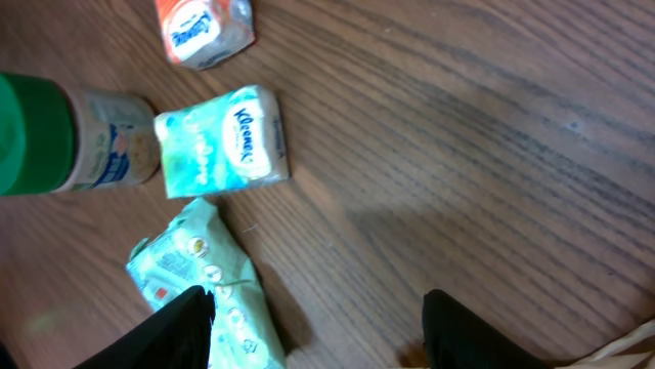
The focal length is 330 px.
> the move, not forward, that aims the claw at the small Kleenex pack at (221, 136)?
0.057 metres to the left and 0.019 metres up, then it's aligned.
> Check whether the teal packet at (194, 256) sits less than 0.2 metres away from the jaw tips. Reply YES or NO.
YES
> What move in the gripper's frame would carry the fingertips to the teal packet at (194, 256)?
In the gripper frame, the offset from the fingertips to the teal packet at (194, 256) is 0.075 metres to the left, 0.047 metres down and 0.084 metres forward.
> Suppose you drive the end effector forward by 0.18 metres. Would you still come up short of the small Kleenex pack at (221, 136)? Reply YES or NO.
NO
